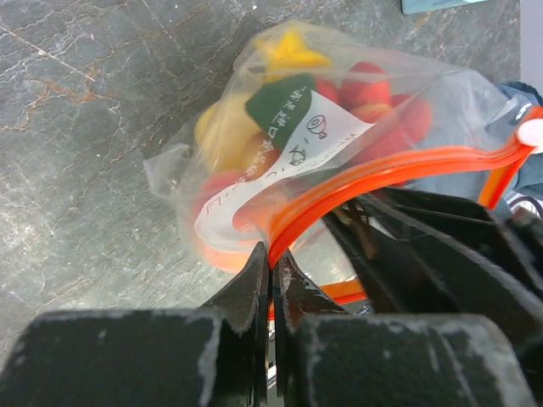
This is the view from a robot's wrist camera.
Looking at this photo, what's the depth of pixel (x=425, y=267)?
~132 mm
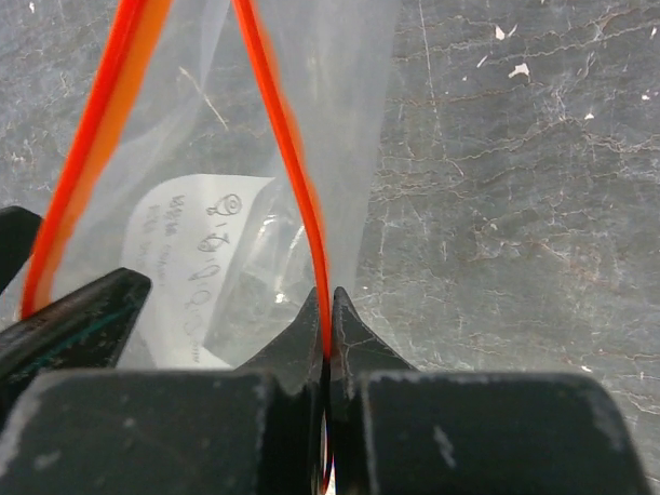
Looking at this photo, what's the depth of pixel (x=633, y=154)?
~223 mm
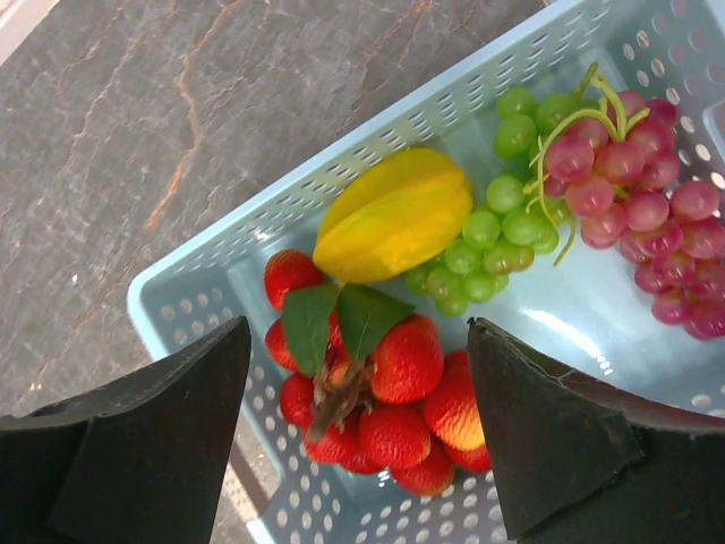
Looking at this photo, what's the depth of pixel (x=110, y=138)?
~316 mm
